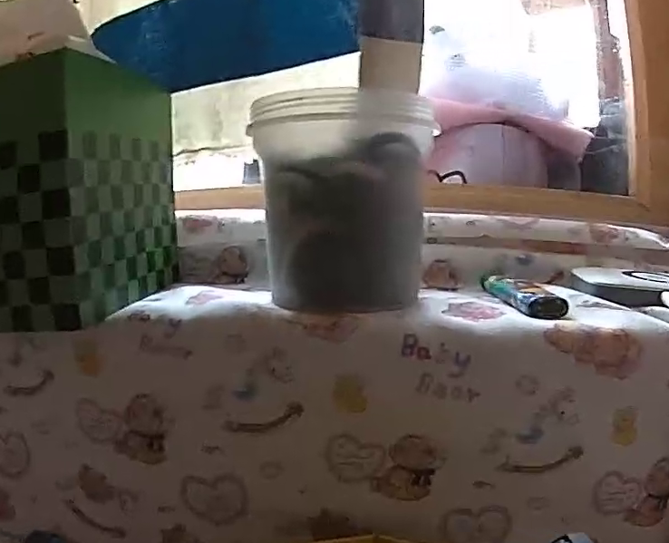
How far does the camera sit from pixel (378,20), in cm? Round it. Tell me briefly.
Pixel (378,20) sits 25 centimeters from the camera.

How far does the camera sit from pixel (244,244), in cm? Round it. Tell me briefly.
Pixel (244,244) sits 36 centimeters from the camera.

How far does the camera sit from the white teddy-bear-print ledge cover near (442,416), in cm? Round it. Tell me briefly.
The white teddy-bear-print ledge cover near (442,416) sits 24 centimeters from the camera.

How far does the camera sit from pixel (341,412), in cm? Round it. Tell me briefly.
Pixel (341,412) sits 25 centimeters from the camera.

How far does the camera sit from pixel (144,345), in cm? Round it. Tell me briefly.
Pixel (144,345) sits 25 centimeters from the camera.

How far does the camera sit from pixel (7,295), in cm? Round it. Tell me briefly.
Pixel (7,295) sits 24 centimeters from the camera.

